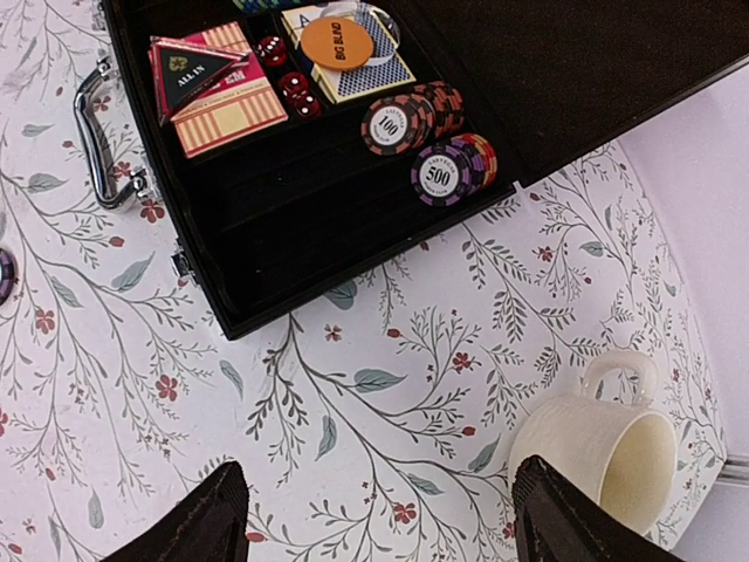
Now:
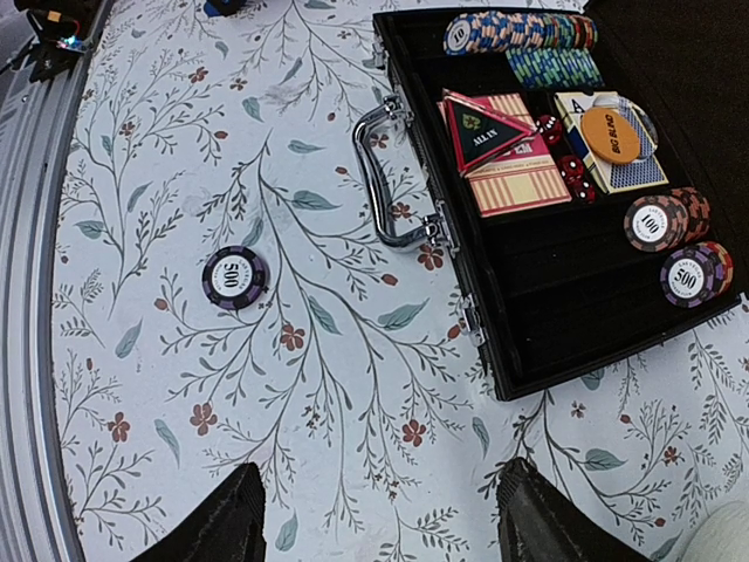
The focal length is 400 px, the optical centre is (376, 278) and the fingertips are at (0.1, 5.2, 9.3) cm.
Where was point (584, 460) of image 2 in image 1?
[354, 383]
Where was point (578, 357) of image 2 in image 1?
[307, 280]
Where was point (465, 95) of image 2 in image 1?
[175, 37]
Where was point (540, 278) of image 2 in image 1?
[260, 205]
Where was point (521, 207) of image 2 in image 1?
[230, 138]
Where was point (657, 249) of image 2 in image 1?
[398, 151]
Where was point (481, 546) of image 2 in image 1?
[270, 487]
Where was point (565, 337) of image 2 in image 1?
[299, 261]
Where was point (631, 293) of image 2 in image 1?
[377, 201]
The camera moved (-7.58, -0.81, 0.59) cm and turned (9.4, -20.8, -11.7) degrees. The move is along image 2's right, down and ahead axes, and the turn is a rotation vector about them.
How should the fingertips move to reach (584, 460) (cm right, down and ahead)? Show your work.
In image 1: (354, 383)
Lens distortion: too large to triangulate
Depth ≈ 20.4 cm
Right of the camera ≈ 12.7 cm
Down from the camera ≈ 11.1 cm
From the fingertips = (right, down, depth) − fingertips = (12.7, 11.1, 20.4) − (0.1, 5.2, 9.3) = (12.6, 5.9, 11.1) cm
Between the fingers? no
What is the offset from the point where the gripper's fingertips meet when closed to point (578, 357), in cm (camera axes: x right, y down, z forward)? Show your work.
In image 1: (307, 280)
Lens distortion: too large to triangulate
Depth ≈ 19.9 cm
Right of the camera ≈ 11.2 cm
Down from the camera ≈ 4.4 cm
From the fingertips = (right, down, depth) − fingertips = (11.2, 4.4, 19.9) − (0.1, 5.2, 9.3) = (11.1, -0.8, 10.6) cm
Between the fingers? no
